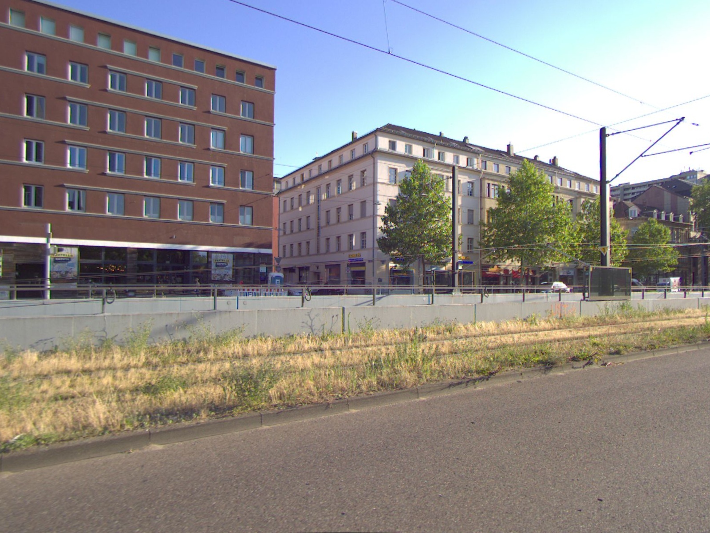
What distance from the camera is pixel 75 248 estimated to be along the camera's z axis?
1266 inches

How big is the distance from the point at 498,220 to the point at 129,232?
116 feet

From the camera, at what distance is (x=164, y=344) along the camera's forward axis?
789 cm

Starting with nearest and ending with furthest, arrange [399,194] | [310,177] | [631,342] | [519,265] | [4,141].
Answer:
1. [631,342]
2. [4,141]
3. [399,194]
4. [519,265]
5. [310,177]

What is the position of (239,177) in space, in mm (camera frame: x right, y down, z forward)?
(-10384, -7653, 39251)

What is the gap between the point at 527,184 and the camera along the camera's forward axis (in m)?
47.1

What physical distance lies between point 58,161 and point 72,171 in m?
1.07

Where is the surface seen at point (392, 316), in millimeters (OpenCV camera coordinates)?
(975, 1223, 11250)

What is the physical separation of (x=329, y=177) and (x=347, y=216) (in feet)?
22.9

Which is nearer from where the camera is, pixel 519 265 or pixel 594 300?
pixel 594 300

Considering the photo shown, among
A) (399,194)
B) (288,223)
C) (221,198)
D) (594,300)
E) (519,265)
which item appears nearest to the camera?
(594,300)

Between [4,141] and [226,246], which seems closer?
[4,141]

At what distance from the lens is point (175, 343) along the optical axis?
26.8 feet

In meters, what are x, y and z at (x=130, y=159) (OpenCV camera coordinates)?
(-17.68, -8.12, 34.22)

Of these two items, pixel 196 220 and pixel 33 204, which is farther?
pixel 196 220

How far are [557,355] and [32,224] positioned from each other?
35.6 metres

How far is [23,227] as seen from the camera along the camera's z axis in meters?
30.5

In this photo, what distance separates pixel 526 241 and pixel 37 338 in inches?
1786

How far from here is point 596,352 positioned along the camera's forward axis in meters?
7.78

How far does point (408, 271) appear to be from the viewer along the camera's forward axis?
164 feet

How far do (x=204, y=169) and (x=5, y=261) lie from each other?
15541mm

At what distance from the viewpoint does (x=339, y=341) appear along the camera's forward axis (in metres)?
8.99

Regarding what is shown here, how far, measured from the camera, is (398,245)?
48.7 metres
